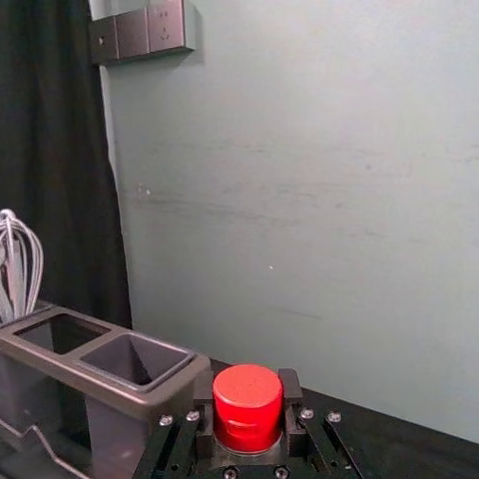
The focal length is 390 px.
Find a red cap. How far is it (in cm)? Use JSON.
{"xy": [248, 407], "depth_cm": 13.7}
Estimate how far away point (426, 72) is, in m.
0.59
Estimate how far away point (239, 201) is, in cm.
81.5
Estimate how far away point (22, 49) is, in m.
0.81
